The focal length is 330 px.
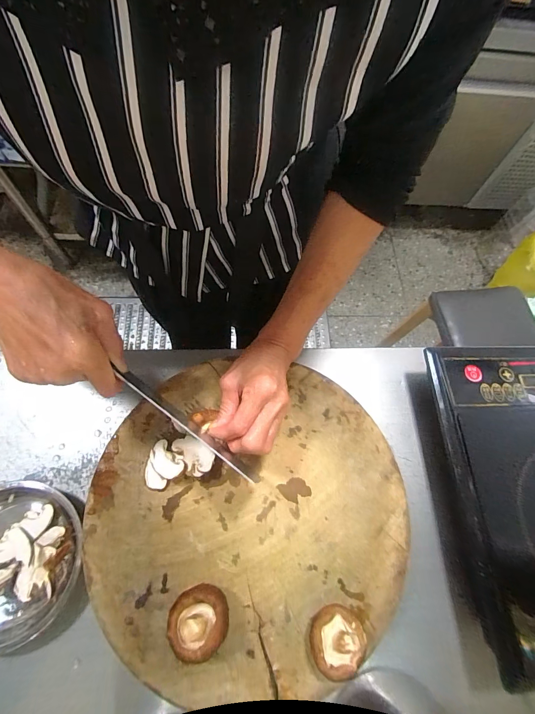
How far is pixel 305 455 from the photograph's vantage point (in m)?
0.384

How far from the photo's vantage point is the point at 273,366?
348 millimetres

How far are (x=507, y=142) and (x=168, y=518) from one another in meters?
1.666

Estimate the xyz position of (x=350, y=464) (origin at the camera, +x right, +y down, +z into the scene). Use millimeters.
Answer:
(97, 126, 384)

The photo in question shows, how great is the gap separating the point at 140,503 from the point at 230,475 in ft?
0.326

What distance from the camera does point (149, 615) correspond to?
31.5cm

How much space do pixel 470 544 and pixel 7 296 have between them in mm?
495

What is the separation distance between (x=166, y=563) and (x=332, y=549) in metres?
0.174

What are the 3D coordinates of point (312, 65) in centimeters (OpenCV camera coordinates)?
(2.4, -15.5, 17.4)

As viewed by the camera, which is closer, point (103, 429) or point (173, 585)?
point (173, 585)

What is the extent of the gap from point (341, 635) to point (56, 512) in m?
0.327

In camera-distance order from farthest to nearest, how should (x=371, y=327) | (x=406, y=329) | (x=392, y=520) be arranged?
(x=371, y=327) > (x=406, y=329) > (x=392, y=520)

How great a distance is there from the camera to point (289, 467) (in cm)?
37.8

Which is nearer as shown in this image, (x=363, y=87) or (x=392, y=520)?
(x=363, y=87)

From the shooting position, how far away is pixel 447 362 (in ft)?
1.399

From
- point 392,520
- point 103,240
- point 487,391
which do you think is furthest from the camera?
point 103,240

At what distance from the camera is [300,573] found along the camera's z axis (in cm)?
34.0

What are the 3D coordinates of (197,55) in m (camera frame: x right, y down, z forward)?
(-0.036, -0.153, 0.166)

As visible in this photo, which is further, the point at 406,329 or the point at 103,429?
the point at 406,329

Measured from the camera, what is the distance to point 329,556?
0.347 metres

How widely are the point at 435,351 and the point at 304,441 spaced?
209mm

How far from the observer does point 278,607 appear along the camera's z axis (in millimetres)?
327

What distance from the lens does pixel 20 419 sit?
0.411 metres
